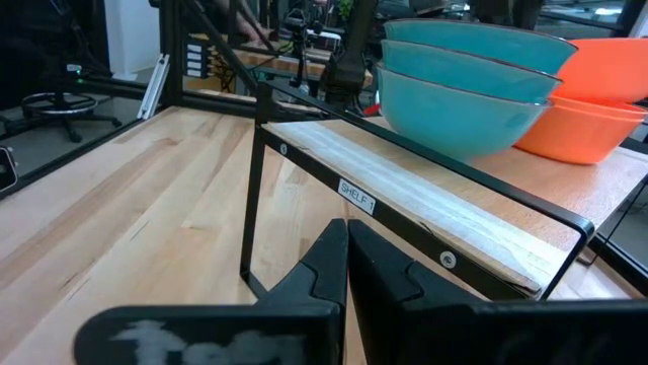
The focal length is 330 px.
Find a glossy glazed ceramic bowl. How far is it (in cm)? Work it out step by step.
Position in the image: (467, 123)
Edges: (381, 103), (521, 135)
Apparent size = sqrt((521 - 381)**2 + (135 - 103)**2) = 144 px
True size ~ 8.9 cm
Distance from the camera = focal length * true size / apparent size = 330 * 8.9 / 144 = 20.4 cm
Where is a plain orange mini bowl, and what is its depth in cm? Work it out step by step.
Position in the image: (579, 130)
Edges: (577, 163), (583, 103)
Apparent size = sqrt((583 - 577)**2 + (163 - 103)**2) = 60 px
True size ~ 5.4 cm
Distance from the camera = focal length * true size / apparent size = 330 * 5.4 / 60 = 29.7 cm
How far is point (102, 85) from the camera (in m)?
0.737
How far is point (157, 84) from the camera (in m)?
0.664
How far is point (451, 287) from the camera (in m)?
0.065
